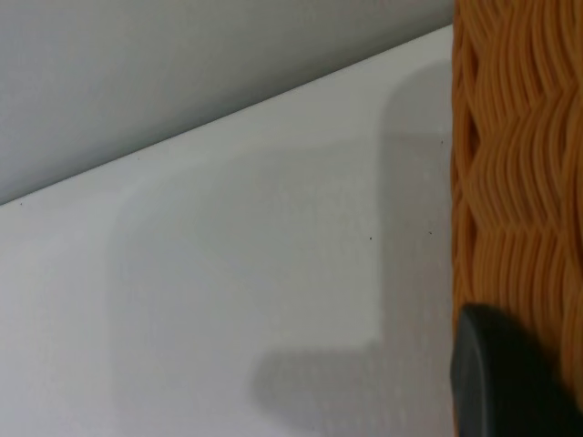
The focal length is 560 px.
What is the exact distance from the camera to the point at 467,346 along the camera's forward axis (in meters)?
0.112

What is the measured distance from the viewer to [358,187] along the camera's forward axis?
0.266 metres

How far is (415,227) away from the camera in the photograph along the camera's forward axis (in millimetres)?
254

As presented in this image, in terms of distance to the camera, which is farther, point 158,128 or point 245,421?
point 158,128

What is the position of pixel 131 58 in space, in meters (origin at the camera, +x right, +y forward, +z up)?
(-0.083, 0.281, 0.083)

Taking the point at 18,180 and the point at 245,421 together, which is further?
the point at 18,180

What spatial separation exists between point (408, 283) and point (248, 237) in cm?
7.7

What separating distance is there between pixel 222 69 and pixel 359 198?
10.7 centimetres

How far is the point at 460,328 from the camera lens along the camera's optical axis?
0.387 feet

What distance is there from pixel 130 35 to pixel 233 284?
0.424 feet

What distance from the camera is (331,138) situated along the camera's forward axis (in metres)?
0.278

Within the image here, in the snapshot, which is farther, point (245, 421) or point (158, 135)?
point (158, 135)

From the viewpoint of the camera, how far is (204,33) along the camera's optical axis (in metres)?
0.279

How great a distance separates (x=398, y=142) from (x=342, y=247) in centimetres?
6.1

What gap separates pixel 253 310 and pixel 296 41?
14.7cm

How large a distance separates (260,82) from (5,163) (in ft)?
0.496

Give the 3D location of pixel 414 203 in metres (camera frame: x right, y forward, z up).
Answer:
(0.054, 0.259, 0.010)

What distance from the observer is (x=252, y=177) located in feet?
0.904

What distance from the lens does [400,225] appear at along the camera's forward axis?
0.836 feet

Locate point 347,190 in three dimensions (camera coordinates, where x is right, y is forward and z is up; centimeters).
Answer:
(2.4, 26.5, 1.6)

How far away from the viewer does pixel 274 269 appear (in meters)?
0.257
